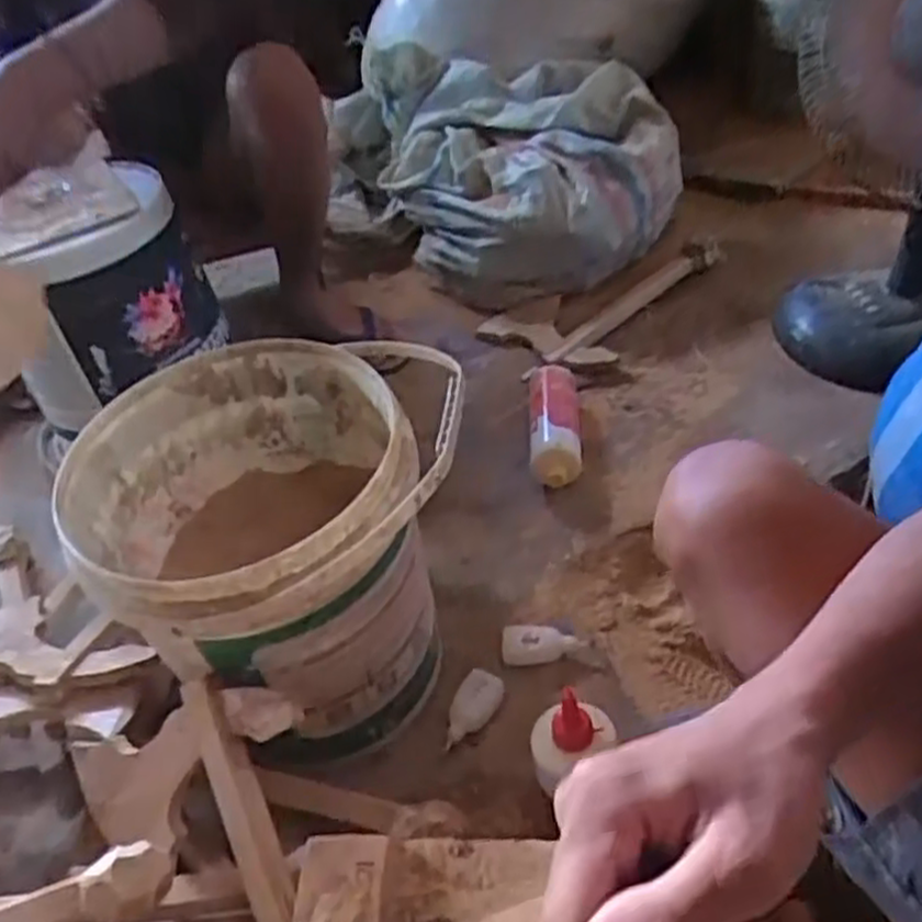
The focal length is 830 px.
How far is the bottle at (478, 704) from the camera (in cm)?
84.8
